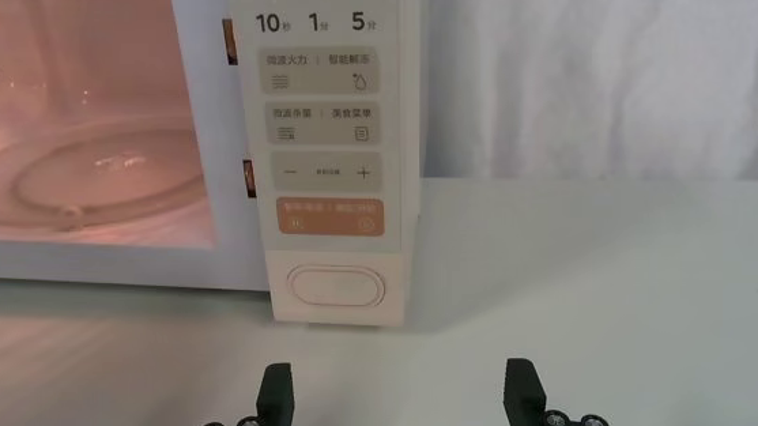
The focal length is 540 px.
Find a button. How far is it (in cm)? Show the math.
Location: (317, 285)
Endpoints: (289, 285), (384, 285)
Size in the image = 384 - 289 = 95 px
Real size ≈ 5.6 cm
Depth = focal length × real size / size in the image = 540 × 5.6 / 95 = 31.8 cm
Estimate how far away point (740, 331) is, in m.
0.328
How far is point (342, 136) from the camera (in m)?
0.269
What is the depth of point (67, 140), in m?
0.509
